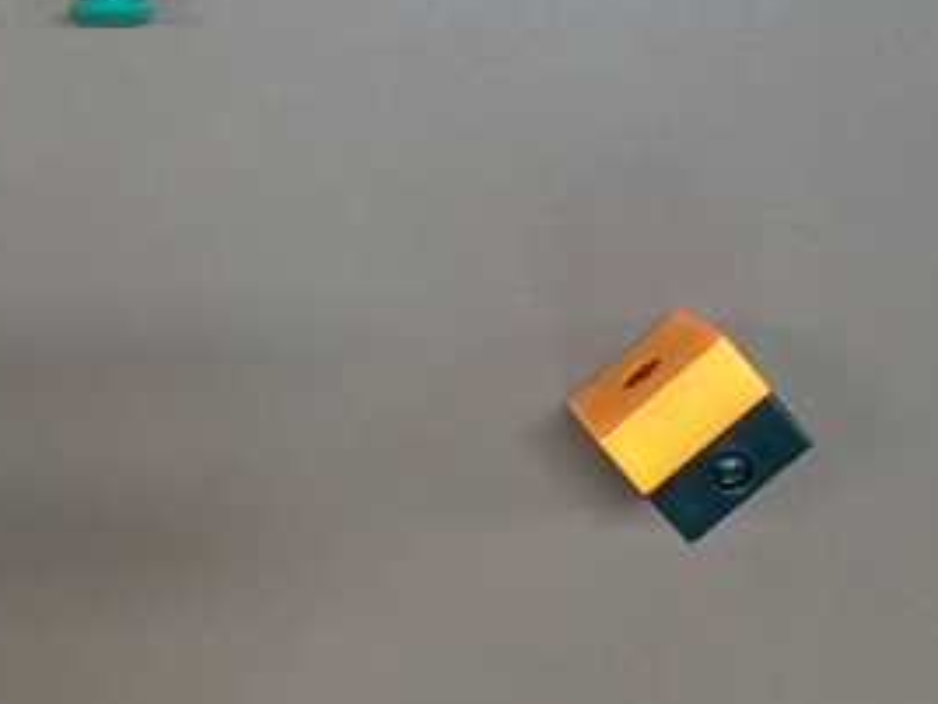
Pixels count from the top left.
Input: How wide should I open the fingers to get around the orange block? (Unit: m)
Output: 0.072
